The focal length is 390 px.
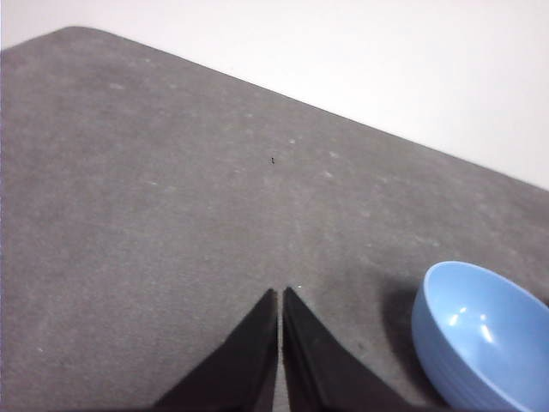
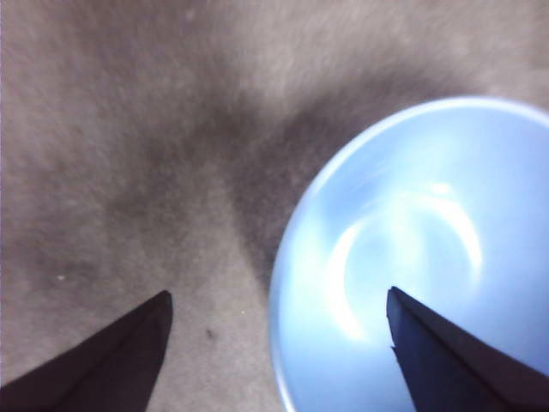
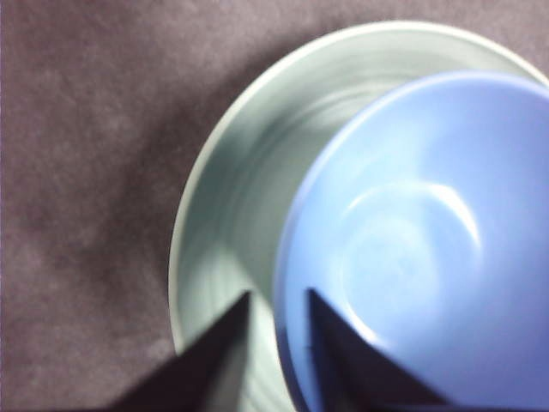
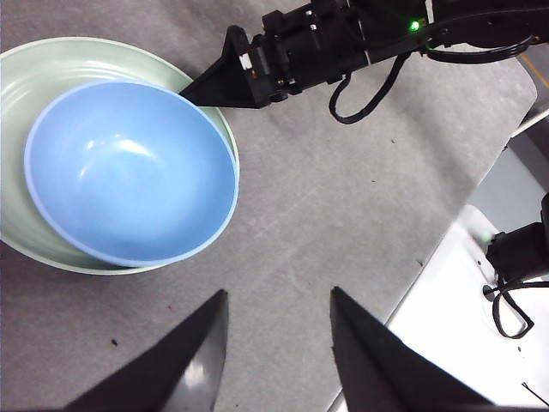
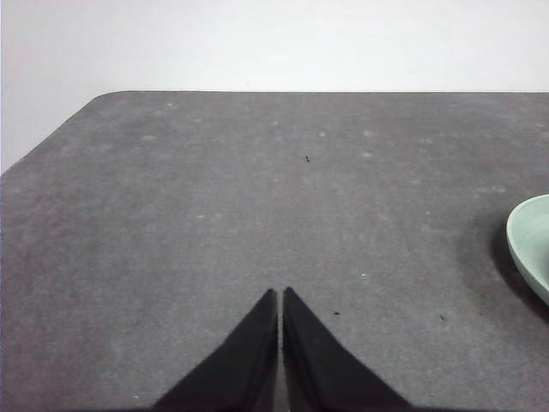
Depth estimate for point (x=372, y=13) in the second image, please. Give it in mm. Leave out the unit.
180
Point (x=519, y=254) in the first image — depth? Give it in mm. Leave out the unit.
516
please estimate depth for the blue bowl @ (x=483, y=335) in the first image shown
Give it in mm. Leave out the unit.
320
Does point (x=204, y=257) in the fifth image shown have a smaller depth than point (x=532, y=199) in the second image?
No
